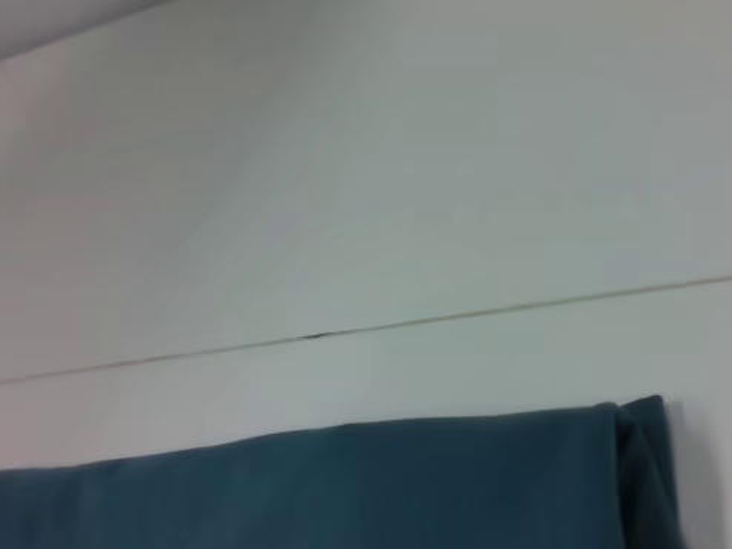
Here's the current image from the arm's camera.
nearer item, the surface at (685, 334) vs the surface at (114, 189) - The surface at (685, 334)
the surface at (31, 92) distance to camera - 104 cm
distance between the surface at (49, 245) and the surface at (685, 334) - 51 cm
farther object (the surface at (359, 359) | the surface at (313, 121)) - The surface at (313, 121)
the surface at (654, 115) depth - 50 cm
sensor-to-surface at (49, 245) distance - 72 cm
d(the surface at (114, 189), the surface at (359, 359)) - 37 cm
